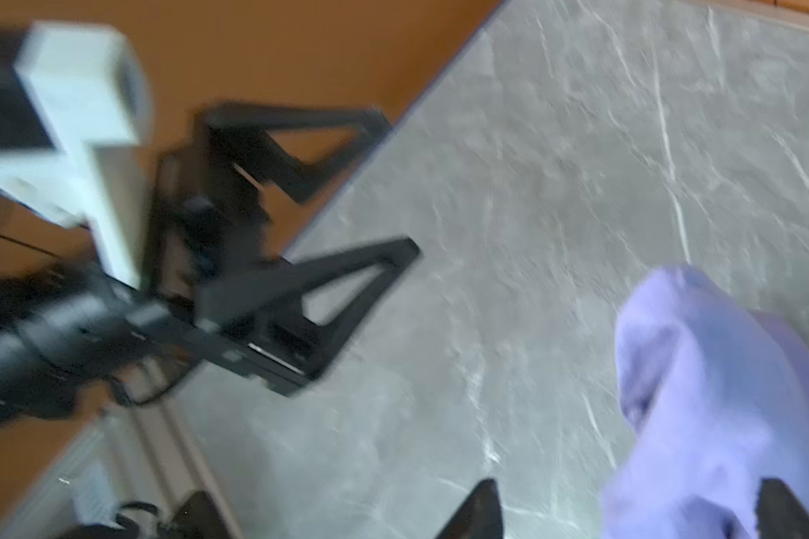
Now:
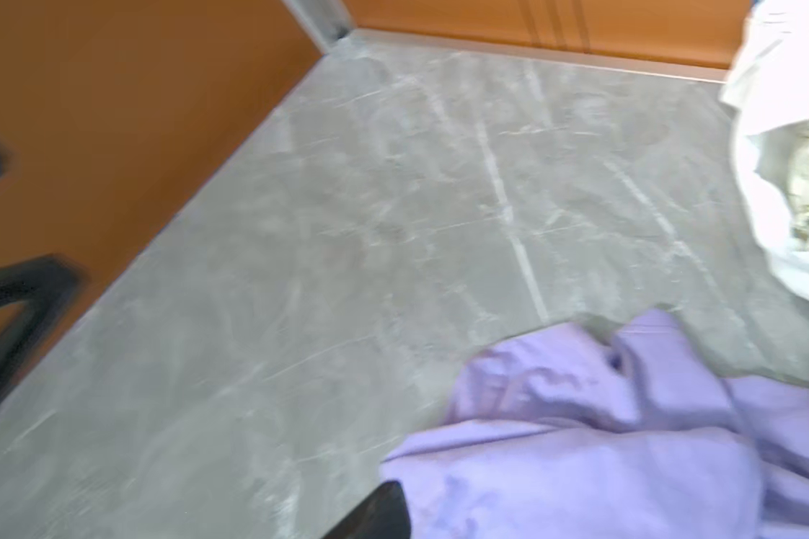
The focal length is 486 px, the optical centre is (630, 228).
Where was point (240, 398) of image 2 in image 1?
[445, 285]
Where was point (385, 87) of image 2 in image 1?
[573, 21]
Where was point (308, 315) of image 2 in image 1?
[497, 228]
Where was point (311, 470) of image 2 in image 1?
[492, 358]
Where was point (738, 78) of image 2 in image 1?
out of view
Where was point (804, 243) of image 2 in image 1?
out of view
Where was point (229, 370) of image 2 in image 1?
[439, 259]
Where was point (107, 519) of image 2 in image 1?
[358, 349]
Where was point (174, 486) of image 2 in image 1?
[400, 339]
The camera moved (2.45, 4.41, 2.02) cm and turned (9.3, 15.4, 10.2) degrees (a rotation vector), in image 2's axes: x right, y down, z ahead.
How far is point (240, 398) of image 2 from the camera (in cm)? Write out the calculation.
In image 1: (445, 285)
Lens distortion: small, but non-square pixels can throw off triangulation
Estimated depth ≈ 40.6 cm
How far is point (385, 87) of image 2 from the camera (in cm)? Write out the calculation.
In image 1: (573, 21)
Lens distortion: small, but non-square pixels can throw off triangulation
Estimated depth ≈ 60.9 cm
